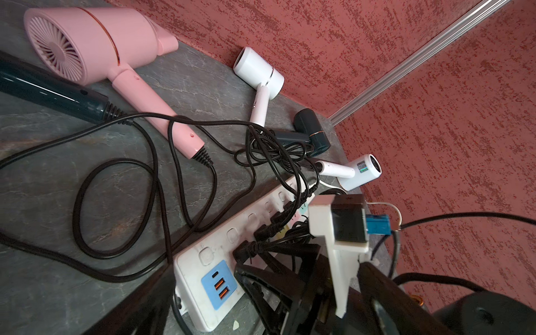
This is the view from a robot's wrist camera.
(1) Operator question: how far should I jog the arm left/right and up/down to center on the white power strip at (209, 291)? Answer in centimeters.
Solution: left 5.9, then down 11.1
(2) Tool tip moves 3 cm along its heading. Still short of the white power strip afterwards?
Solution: Yes
